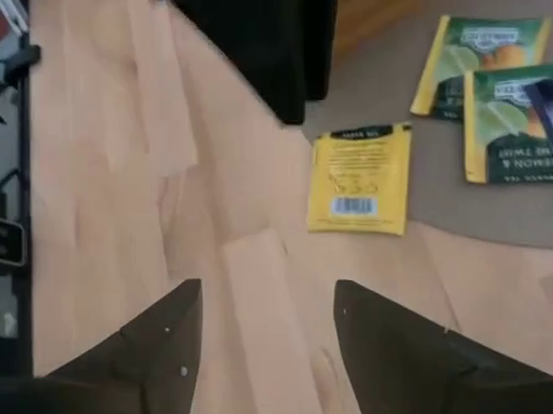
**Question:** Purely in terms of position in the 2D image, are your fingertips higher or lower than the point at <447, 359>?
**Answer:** Higher

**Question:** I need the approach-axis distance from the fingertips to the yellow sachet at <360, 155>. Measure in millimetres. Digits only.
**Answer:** 183

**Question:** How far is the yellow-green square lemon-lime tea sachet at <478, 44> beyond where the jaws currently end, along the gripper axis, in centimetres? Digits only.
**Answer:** 19.6

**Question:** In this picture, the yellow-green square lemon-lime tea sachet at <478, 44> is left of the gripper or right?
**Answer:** right

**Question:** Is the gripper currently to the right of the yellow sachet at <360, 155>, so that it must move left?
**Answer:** No

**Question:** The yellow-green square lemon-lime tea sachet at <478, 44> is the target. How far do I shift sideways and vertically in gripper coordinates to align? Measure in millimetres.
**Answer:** right: 151 / up: 76

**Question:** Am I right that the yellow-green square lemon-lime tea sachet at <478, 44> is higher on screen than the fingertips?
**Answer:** Yes

